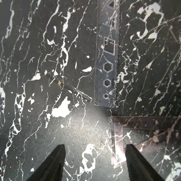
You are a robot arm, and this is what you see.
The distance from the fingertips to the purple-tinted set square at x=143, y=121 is 3 inches.
